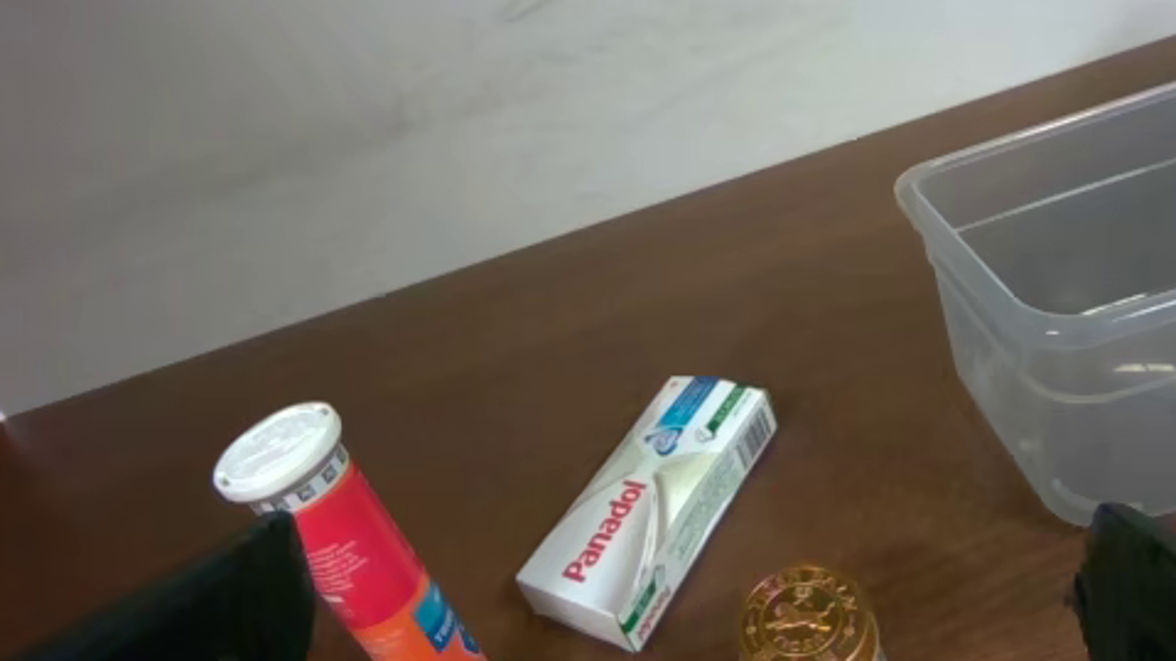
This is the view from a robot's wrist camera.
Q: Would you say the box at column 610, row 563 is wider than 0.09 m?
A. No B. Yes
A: A
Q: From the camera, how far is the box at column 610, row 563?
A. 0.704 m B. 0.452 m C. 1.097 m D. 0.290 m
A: D
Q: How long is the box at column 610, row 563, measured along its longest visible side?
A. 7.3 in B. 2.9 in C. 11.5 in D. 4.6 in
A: D
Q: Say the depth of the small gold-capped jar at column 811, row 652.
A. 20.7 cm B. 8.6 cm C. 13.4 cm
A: A
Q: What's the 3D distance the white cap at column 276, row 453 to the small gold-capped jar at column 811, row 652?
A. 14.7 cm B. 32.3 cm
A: A
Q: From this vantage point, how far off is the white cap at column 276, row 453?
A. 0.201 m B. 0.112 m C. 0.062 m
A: A
